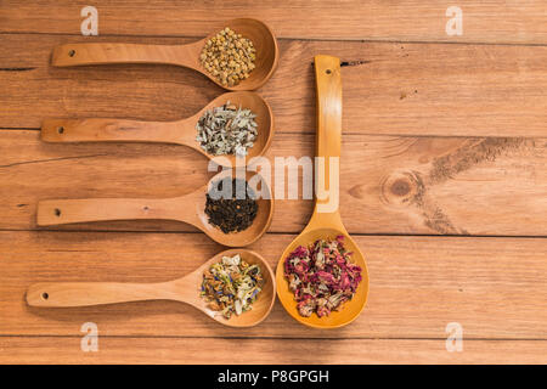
Input: How far is the loose tea leaves at pixel (231, 286) located from the wooden spoon at pixel (330, 216)?
Output: Around 9.2 centimetres.
Input: Looking at this photo, what's the depth of the dried herbal blend at pixel (321, 276)?
Output: Around 50.6 centimetres.
Input: I want to know how far the spoon handle at pixel (328, 136) is from the camera.
Output: Around 50.7 centimetres.
Input: Depth to the wooden spoon at pixel (330, 216), please.
Output: Around 51.6 centimetres.
